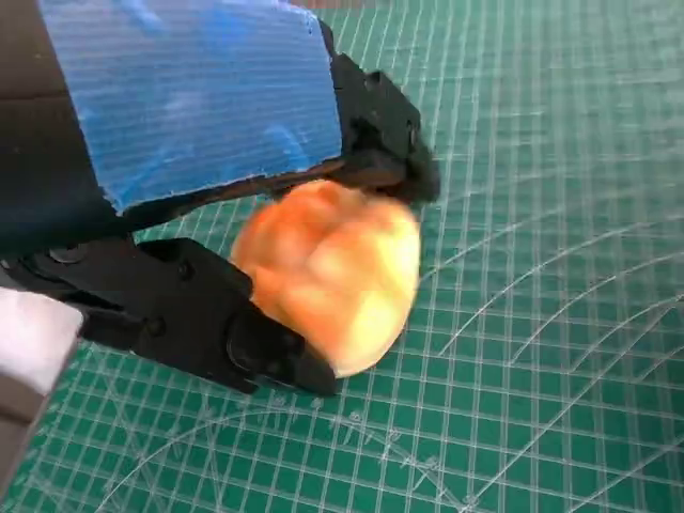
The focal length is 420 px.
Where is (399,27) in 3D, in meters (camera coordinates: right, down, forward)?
(0.037, -0.148, 0.266)

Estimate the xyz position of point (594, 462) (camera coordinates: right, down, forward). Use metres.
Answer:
(0.081, 0.065, 0.133)

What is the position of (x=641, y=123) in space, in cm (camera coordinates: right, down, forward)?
(13.7, -6.2, 18.8)

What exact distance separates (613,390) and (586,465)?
27 mm

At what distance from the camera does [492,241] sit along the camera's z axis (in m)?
0.179

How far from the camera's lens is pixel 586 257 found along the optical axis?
6.50 inches

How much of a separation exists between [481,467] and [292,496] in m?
0.067

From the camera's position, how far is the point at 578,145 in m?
0.191

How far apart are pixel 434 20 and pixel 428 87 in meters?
0.061

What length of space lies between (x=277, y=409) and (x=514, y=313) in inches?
3.95

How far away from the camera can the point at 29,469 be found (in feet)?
0.592

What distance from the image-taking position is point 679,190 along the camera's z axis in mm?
169

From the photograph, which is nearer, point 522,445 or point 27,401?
point 522,445

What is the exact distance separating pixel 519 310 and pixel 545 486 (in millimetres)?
60

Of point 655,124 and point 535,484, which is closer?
point 535,484

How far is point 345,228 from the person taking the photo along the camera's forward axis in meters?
0.144

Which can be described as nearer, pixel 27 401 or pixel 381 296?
pixel 381 296

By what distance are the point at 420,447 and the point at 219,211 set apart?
0.506 feet

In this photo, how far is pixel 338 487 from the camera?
148 millimetres

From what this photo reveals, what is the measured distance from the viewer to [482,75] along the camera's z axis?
227 millimetres

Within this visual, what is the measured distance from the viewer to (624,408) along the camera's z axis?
137 millimetres
